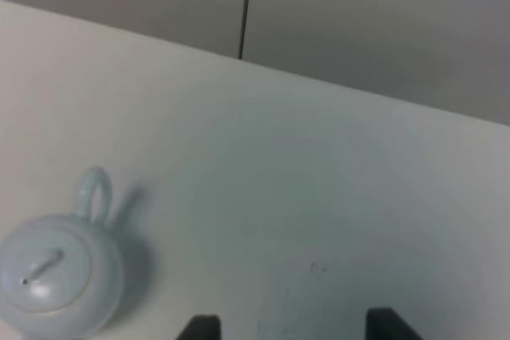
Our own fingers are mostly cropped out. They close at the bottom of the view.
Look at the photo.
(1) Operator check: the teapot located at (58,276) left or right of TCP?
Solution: Left
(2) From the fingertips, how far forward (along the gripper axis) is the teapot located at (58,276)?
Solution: Approx. 13.2 cm
